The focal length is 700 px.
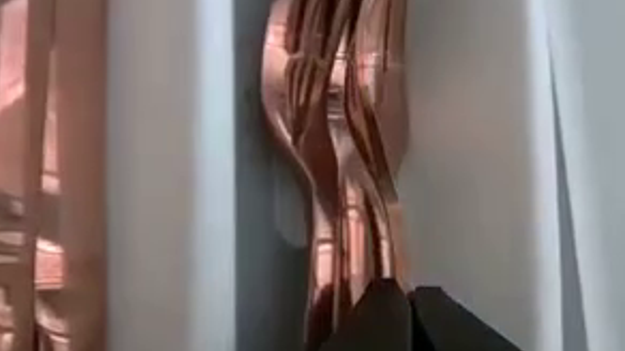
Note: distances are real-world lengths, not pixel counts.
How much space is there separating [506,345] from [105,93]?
0.230ft

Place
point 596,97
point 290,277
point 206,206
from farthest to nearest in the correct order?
1. point 596,97
2. point 290,277
3. point 206,206

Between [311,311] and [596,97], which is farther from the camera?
[596,97]

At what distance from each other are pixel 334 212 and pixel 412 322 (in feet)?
0.12

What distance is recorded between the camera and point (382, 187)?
0.13 metres

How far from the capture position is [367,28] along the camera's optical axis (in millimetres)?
132

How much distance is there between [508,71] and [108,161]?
7.5cm

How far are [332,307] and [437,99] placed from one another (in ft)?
0.15

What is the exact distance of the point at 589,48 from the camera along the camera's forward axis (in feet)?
0.52

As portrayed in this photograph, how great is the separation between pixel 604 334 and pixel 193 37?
109 mm

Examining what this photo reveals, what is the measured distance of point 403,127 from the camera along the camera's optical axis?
13.3 cm

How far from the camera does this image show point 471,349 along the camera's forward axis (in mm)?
79

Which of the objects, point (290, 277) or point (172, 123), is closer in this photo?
point (172, 123)

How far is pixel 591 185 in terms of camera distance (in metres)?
0.15

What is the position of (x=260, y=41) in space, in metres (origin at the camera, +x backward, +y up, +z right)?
(-0.131, 0.025, -0.010)

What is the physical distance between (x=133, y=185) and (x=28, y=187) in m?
0.01

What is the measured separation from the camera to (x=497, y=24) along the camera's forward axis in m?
0.14

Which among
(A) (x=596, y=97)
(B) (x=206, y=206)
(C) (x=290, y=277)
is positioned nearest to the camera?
(B) (x=206, y=206)

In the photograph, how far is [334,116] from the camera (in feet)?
0.41

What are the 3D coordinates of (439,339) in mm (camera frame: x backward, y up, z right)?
(-83, -20, 15)

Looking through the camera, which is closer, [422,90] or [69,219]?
[69,219]

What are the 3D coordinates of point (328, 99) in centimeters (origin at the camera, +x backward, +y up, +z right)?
(-12.7, 1.4, 0.3)

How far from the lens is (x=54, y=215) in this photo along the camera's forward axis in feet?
0.34
